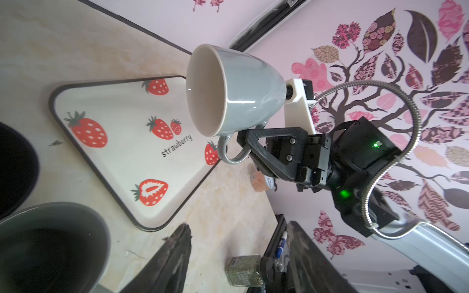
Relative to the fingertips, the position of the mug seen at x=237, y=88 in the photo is higher.
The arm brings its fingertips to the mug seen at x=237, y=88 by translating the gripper 1 millimetre to the right, 61 millimetres up and 84 millimetres forward.
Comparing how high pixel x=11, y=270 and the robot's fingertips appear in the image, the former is lower.
